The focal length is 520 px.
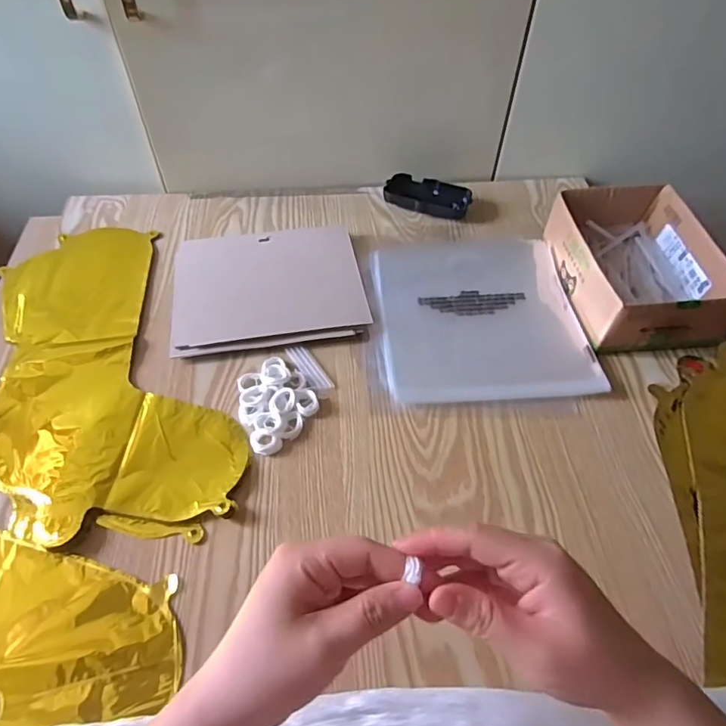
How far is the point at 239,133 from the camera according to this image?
662 mm

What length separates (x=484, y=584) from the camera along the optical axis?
0.29 metres

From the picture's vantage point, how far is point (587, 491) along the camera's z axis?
0.47 m

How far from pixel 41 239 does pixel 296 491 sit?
50.9cm

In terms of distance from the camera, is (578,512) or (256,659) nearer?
(256,659)

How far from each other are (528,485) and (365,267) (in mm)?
297

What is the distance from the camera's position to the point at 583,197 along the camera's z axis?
609 millimetres

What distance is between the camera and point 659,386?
0.53 meters

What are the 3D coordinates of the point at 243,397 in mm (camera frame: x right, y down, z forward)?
(-118, 32, 498)

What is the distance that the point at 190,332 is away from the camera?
536mm

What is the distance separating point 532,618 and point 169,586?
0.28 meters

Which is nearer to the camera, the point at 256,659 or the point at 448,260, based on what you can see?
the point at 256,659

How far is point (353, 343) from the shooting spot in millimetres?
559

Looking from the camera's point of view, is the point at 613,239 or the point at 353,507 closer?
the point at 353,507

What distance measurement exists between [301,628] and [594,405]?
38.3cm

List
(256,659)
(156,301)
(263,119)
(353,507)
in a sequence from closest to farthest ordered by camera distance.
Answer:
(256,659)
(353,507)
(156,301)
(263,119)

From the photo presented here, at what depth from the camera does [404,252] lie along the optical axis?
64.0 centimetres

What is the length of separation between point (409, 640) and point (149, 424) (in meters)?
0.29

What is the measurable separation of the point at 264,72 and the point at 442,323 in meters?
0.38

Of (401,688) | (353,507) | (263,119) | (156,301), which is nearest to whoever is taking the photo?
(401,688)

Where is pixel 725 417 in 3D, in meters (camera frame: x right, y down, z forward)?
(0.328, 0.048, 0.508)

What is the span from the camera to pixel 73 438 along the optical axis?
0.47 m

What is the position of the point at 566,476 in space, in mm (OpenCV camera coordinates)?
(173, 98, 472)
